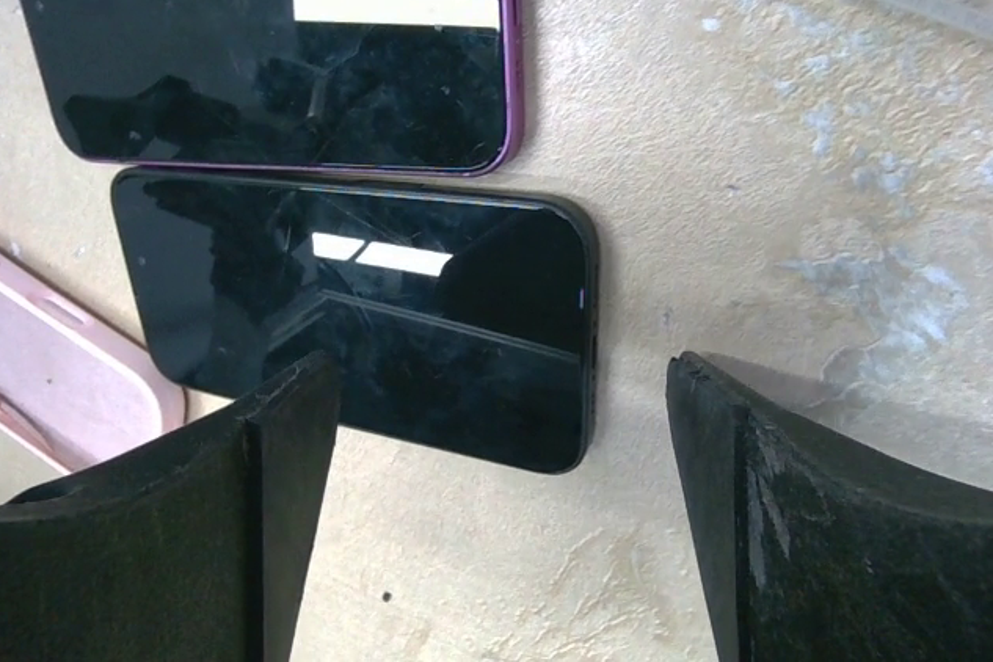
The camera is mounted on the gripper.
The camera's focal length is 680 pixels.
* **the pink case @ x=69, y=386 forward offset from fingertips along the gripper's pointing direction:** 54 mm
* **side offset from the gripper to the pink case @ x=69, y=386:** left by 168 mm
* **fingertip-to-purple-edged phone @ x=264, y=38 lateral offset:** left by 56 mm
* **the dark phone @ x=430, y=284 lateral offset from jaws:** left by 18 mm
